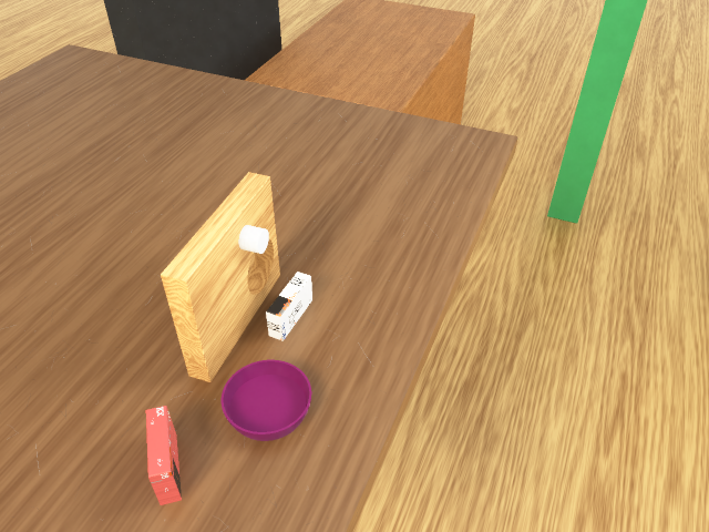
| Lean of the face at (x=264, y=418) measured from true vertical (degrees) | 90 |
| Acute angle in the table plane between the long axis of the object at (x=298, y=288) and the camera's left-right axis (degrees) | 65 |
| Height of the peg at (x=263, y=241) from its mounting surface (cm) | 1.8 |
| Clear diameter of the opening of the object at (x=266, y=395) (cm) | 7.0 |
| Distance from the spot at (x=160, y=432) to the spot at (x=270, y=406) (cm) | 9.6 |
